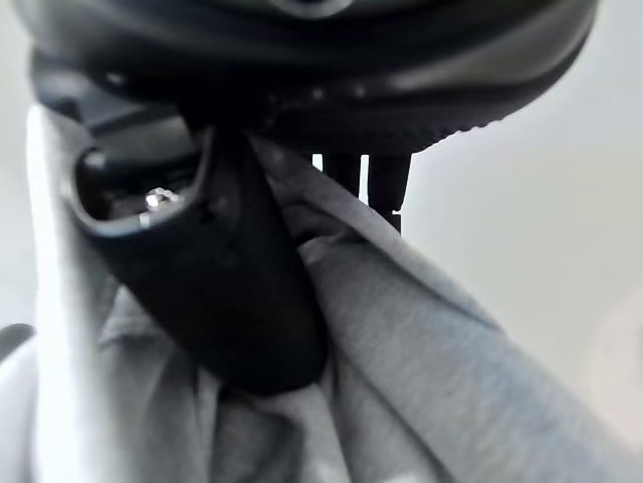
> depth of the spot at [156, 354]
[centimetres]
It's about 7.3 cm away.
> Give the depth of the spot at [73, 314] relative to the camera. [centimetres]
Roughly 6.0 cm from the viewpoint.
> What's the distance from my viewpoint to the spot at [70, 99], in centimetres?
5.2 cm.
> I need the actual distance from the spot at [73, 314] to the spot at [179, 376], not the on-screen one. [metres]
That's roughly 0.027 m.
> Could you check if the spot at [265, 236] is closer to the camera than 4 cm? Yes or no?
no
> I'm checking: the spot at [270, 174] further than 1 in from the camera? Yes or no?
yes
